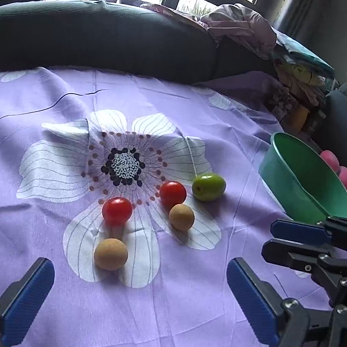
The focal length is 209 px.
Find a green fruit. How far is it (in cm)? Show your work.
Location: (208, 187)
Edge pixels: (207, 173), (210, 201)
Apparent size = √((210 − 207)² + (201 − 173)²) = 28 px
Actual size ≈ 3.2 cm
Distance from the camera = focal length × actual size / apparent size = 209 × 3.2 / 28 = 23.9 cm
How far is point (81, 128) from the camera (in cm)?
23.3
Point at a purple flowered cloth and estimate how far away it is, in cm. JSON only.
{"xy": [6, 182], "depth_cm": 17.1}
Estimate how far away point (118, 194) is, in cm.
21.3
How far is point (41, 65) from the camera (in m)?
0.410
